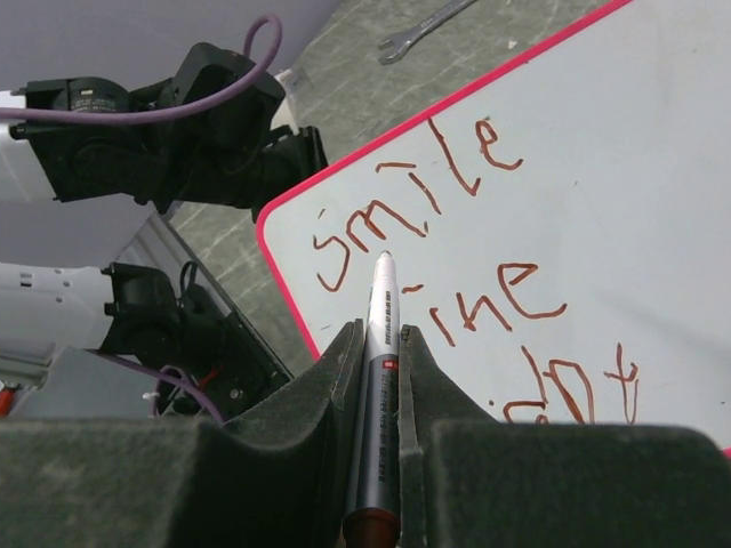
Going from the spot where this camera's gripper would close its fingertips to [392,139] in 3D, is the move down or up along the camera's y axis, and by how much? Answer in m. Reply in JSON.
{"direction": "up", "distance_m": 0.108}

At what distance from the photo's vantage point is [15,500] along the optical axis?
3.2 centimetres

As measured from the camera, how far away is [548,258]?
308 mm

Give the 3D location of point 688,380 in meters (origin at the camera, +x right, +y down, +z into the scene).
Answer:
(0.199, 0.066, 0.289)

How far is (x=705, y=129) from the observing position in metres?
0.268

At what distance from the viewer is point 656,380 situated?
29.5 centimetres

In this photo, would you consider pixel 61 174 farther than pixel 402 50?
No

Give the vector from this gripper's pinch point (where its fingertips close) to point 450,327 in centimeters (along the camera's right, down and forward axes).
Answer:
(5.3, 1.8, 18.7)

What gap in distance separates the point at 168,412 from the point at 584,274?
18.98 inches

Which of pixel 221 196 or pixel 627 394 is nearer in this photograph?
pixel 627 394

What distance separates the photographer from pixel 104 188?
365mm

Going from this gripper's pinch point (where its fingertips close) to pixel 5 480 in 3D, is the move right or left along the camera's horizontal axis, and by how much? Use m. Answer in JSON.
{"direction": "left", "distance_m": 0.029}

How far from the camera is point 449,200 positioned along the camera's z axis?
1.065ft

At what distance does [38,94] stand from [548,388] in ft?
1.294

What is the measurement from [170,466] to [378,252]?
315mm

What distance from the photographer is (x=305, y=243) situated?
36.5 centimetres

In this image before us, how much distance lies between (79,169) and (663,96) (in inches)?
14.75

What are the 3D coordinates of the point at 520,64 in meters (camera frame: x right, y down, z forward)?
(0.096, -0.130, 0.299)

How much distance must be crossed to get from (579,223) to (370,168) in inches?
5.59

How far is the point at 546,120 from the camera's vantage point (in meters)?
0.297

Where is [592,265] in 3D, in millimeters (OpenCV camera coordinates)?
(142, -5, 300)

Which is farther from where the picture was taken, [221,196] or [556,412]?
[221,196]

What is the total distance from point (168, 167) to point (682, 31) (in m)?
0.346

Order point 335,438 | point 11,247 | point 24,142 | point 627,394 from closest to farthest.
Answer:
point 335,438, point 627,394, point 24,142, point 11,247

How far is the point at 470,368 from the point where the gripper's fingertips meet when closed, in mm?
203

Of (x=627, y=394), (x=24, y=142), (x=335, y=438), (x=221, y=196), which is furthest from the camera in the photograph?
(x=221, y=196)

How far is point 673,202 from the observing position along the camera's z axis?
0.915ft
